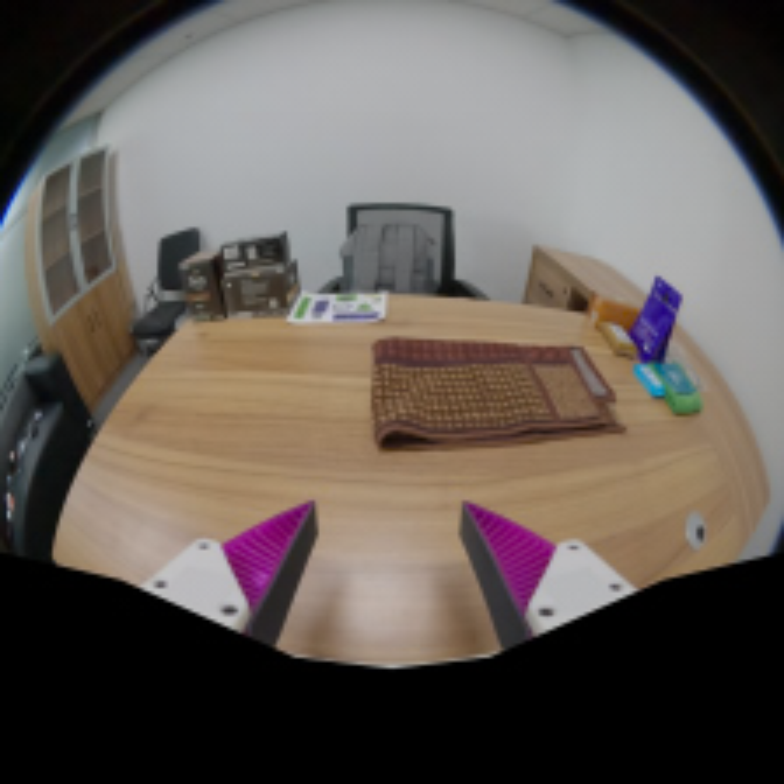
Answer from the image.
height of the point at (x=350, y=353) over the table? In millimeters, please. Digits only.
0

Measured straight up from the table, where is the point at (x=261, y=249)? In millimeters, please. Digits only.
143

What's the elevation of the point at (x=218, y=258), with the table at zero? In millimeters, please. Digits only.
135

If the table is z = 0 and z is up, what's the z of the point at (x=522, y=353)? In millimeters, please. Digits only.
20

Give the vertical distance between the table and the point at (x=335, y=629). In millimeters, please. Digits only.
0

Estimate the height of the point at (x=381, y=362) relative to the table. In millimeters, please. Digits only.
27

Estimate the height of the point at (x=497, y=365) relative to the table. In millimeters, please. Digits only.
18

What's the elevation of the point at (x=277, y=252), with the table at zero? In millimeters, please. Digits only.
132

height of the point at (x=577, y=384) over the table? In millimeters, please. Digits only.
17

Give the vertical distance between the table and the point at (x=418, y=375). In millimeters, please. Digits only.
17

